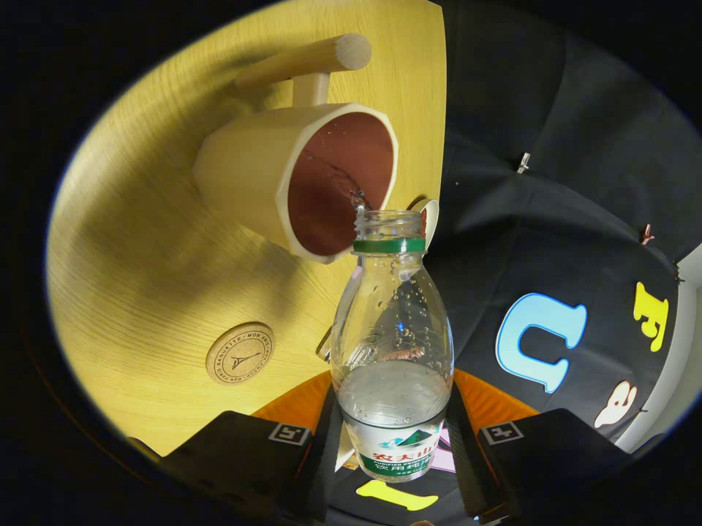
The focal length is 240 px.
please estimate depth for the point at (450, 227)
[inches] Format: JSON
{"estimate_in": 30.8}
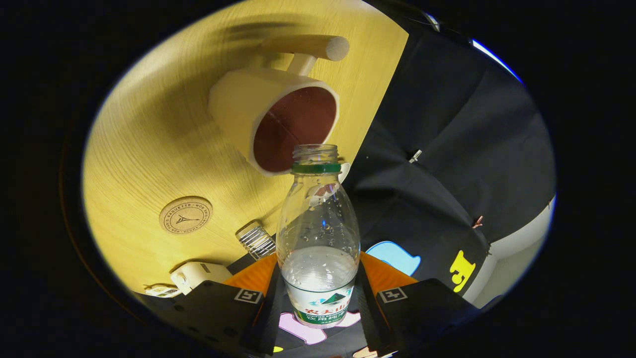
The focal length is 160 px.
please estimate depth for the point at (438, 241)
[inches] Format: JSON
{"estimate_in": 26.4}
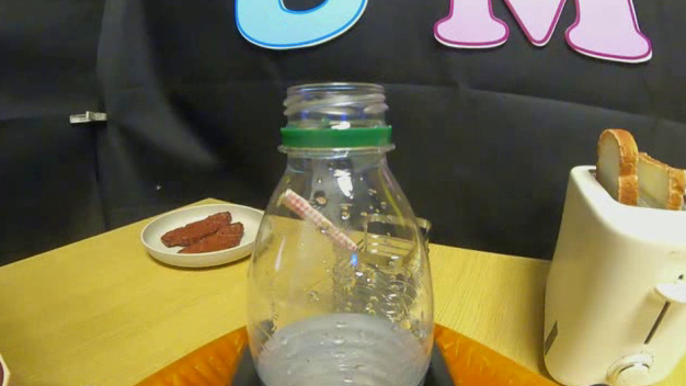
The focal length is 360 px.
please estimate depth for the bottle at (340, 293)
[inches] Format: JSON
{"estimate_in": 3.6}
